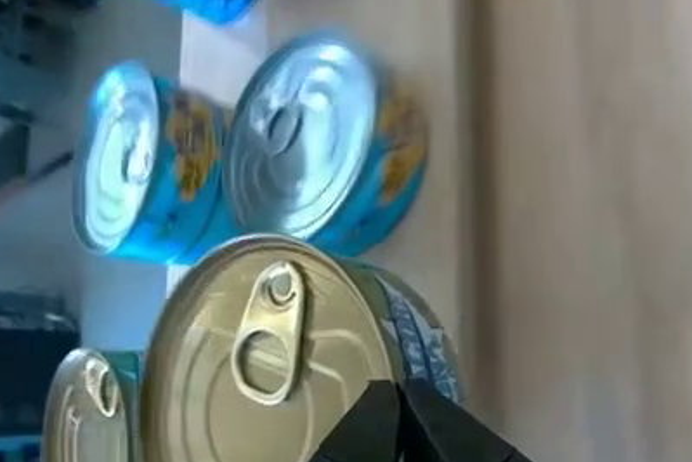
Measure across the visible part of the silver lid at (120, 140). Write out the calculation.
Real size ≈ 8.3 cm
Opposite edges: (101, 251), (134, 63)
Size in pixels = √((134 − 101)² + (251 − 63)²) = 191 px
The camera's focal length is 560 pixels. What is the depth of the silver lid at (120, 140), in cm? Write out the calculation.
Depth = focal length × real size ÷ size in pixels = 560 × 8.3 ÷ 191 = 24.3 cm
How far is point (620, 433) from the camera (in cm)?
19.6
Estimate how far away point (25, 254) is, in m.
3.203
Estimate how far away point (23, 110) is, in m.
3.324
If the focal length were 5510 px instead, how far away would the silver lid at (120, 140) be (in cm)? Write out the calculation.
Depth = focal length × real size ÷ size in pixels = 5510 × 8.3 ÷ 191 = 239.4 cm
